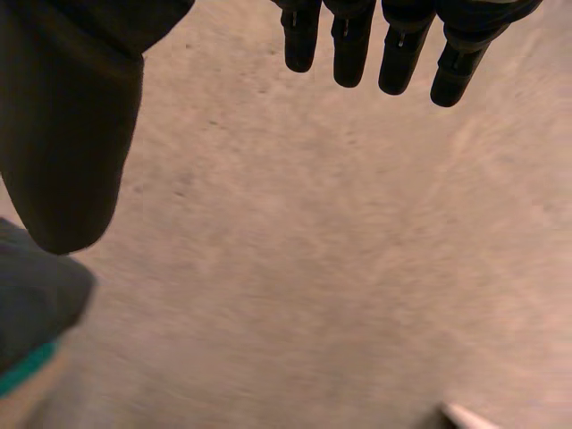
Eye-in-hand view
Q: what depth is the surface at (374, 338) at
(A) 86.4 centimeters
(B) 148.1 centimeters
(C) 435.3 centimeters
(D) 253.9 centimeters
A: A
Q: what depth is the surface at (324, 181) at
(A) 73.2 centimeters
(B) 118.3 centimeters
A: A
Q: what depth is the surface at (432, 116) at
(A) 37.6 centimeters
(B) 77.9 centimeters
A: B
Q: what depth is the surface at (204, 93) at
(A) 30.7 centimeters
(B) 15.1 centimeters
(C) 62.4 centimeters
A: C
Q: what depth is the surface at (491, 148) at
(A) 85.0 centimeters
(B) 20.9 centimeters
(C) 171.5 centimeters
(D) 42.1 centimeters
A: A
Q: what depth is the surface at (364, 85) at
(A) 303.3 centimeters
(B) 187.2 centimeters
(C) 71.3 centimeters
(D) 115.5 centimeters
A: C
